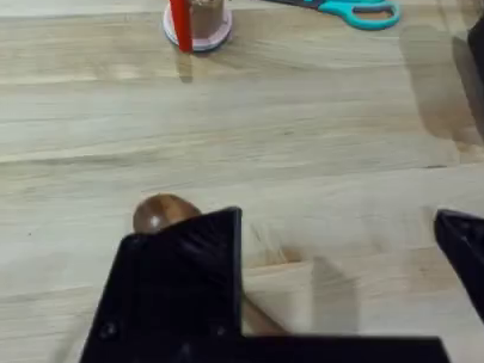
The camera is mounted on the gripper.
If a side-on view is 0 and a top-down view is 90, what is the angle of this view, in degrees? 71°
